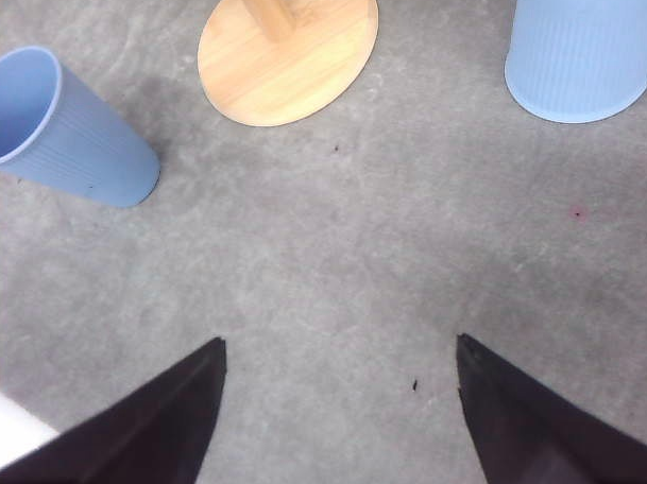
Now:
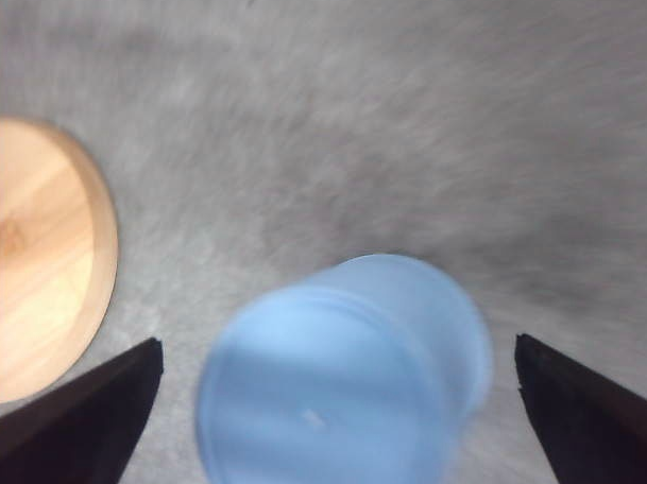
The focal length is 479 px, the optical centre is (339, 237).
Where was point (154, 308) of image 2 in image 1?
[401, 57]
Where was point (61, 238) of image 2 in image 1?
[345, 12]
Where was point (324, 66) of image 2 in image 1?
out of view
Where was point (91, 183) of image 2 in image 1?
out of view
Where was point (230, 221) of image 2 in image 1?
[461, 2]
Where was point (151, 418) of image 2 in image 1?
on the gripper
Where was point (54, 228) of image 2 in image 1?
[341, 7]
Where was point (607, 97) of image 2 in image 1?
out of view
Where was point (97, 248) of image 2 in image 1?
[369, 17]
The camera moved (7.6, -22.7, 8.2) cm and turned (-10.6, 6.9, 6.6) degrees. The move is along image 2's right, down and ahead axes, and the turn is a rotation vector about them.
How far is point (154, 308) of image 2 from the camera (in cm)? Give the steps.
Match in image 1: (401, 57)
Lens distortion: small
Corrected for the turn = (401, 57) rotated by (10.6, -6.9, -6.6) degrees = (318, -55)
Shift in y = -55 - 308 = -363 px
Pixels from centre = -55 - 237 = -292 px
Depth = (focal length × move down - pixels from centre × move ahead) / shift = (479 × (-22.7) - (-292) × 8.2) / (-363) = (-10873.3 - (-2394.4)) / (-363) = -8478.9 / (-363) = 23.4 cm
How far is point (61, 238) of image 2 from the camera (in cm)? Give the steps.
Match in image 1: (345, 12)
Lens distortion: small
Corrected for the turn = (345, 12) rotated by (10.6, -6.9, -6.6) degrees = (250, -106)
Shift in y = -106 - 238 = -344 px
Pixels from centre = -106 - 237 = -343 px
Depth = (focal length × move down - pixels from centre × move ahead) / shift = (479 × (-22.7) - (-343) × 8.2) / (-344) = (-10873.3 - (-2812.6)) / (-344) = -8060.7 / (-344) = 23.4 cm
